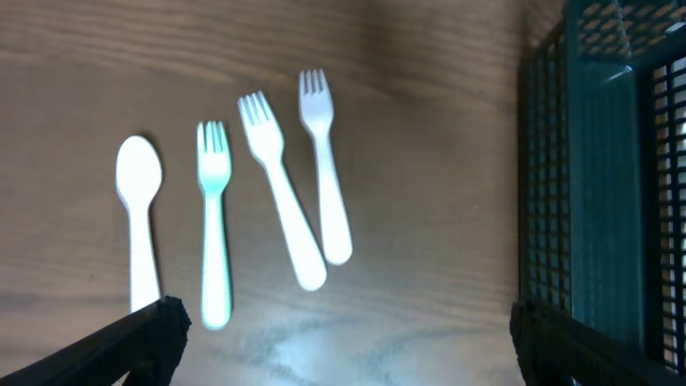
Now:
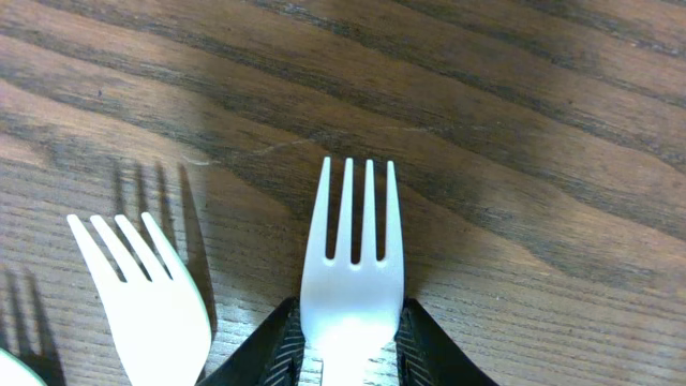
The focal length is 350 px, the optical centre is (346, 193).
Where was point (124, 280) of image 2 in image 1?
[253, 124]
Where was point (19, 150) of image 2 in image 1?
[225, 85]
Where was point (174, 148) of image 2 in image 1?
[269, 79]
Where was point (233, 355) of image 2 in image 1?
on the gripper
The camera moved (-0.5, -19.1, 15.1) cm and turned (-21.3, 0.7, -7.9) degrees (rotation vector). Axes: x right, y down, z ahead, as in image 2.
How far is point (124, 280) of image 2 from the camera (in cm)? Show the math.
Match in image 1: (253, 124)
Lens distortion: small
Without the rotation = (253, 124) rotated by (21.3, -0.7, 7.9) degrees = (254, -46)
Parallax in y = -46 - 280 = -326 px
Pixels from centre = -46 - 193 = -239 px
Depth = (focal length * move down - pixels from centre * move ahead) / parallax = (350 * (-19.1) - (-239) * 15.1) / (-326) = (-6685 - (-3608.9)) / (-326) = -3076.1 / (-326) = 9.4 cm
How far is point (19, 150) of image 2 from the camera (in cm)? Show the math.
Match in image 1: (225, 85)
Lens distortion: small
Without the rotation = (225, 85) rotated by (21.3, -0.7, 7.9) degrees = (222, -107)
Parallax in y = -107 - 150 = -257 px
Pixels from centre = -107 - 193 = -300 px
Depth = (focal length * move down - pixels from centre * move ahead) / parallax = (350 * (-19.1) - (-300) * 15.1) / (-257) = (-6685 - (-4530)) / (-257) = -2155 / (-257) = 8.4 cm
